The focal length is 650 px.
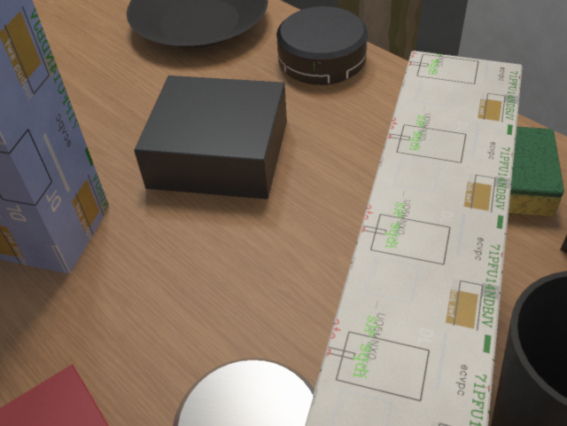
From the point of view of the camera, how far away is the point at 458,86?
1.133 ft

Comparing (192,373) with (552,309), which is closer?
(552,309)

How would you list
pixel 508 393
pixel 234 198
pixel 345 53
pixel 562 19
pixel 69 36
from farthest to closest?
pixel 562 19 > pixel 69 36 > pixel 345 53 > pixel 234 198 > pixel 508 393

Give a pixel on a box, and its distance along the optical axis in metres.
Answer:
(213, 137), 0.492 metres

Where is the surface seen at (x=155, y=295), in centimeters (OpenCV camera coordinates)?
(-8.9, 5.7, 45.1)

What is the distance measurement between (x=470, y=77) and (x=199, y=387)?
0.747 ft

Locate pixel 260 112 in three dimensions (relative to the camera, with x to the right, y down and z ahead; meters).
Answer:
(-0.018, -0.079, 0.509)

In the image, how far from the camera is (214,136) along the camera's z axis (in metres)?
0.493

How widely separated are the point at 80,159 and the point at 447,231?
0.280 metres

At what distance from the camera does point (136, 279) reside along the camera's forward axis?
461 mm

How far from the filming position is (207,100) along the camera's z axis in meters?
0.522

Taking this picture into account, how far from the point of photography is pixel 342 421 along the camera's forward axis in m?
0.226

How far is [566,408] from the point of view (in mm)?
270

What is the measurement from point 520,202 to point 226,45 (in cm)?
33.2

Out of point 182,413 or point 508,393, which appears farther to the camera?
point 182,413

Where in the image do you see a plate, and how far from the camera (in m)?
(193, 19), 0.676 m

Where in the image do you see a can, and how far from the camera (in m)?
[322, 45], 0.580 m

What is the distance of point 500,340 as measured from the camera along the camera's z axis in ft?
1.359

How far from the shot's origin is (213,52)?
642 mm

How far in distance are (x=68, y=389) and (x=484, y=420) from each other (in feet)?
0.818
